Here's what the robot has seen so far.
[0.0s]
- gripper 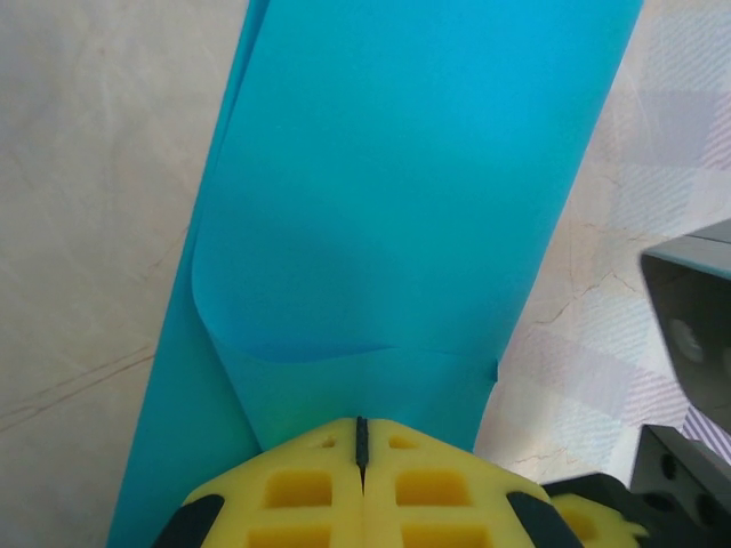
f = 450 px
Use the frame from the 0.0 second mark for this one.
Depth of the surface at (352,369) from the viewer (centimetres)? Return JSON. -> {"answer_cm": 8.8}
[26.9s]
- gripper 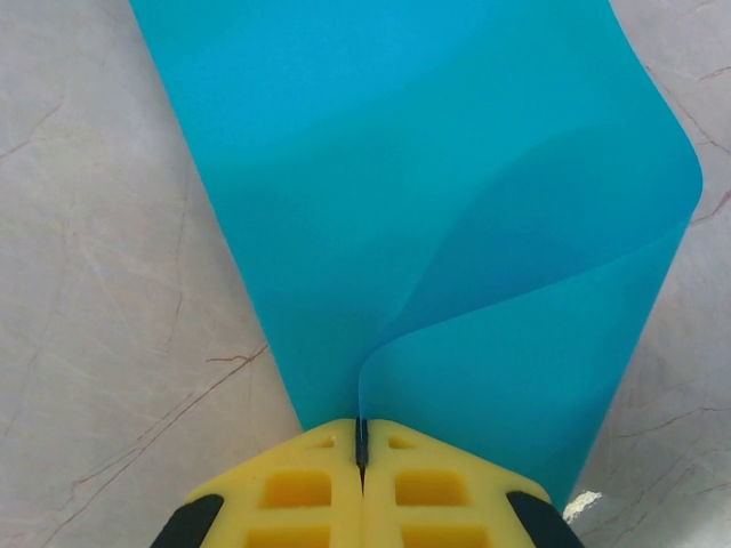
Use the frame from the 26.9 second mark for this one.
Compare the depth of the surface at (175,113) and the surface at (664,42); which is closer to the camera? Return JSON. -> {"answer": "surface at (175,113)"}
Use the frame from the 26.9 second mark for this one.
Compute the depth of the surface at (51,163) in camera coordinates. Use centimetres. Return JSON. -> {"answer_cm": 7.6}
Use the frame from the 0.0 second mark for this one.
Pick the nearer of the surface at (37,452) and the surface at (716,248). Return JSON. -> {"answer": "surface at (37,452)"}
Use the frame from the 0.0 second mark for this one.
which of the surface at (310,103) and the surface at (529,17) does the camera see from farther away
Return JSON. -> {"answer": "surface at (529,17)"}
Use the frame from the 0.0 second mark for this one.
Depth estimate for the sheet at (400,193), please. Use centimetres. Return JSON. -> {"answer_cm": 8.5}
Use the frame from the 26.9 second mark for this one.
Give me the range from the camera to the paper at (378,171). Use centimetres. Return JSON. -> {"answer_cm": 9.1}
